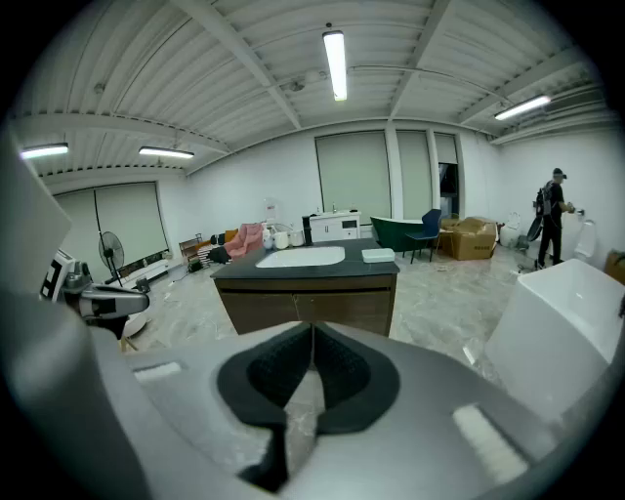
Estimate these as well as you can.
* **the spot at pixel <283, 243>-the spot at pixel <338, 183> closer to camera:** the spot at pixel <283, 243>
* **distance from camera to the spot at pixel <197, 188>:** 12.0 ft
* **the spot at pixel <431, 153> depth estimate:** 8.2 ft
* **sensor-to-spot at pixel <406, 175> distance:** 9.3 ft
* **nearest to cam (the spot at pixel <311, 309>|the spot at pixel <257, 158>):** the spot at pixel <311, 309>
